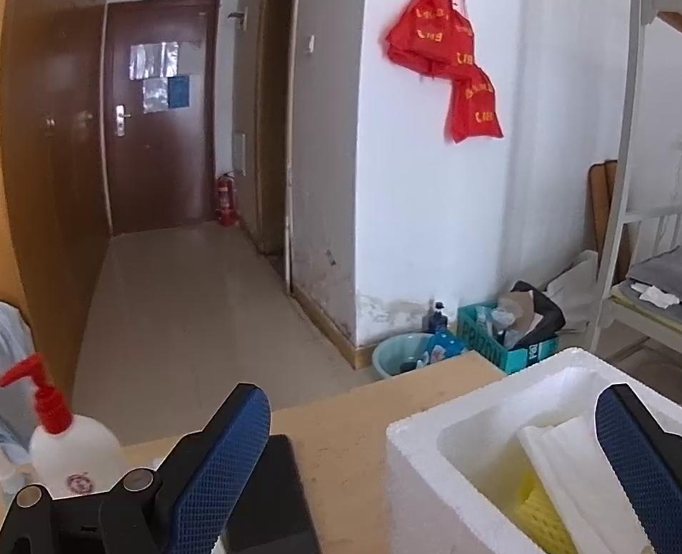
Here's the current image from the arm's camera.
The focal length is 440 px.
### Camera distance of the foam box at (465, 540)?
17.6 cm

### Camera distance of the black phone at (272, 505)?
35.5 cm

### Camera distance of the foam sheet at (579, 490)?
23.4 cm

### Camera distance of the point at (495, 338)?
173.4 cm

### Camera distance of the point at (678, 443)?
6.9 cm

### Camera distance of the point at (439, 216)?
174.0 cm

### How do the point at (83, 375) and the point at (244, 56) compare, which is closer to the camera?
the point at (83, 375)

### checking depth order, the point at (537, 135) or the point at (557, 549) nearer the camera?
the point at (557, 549)

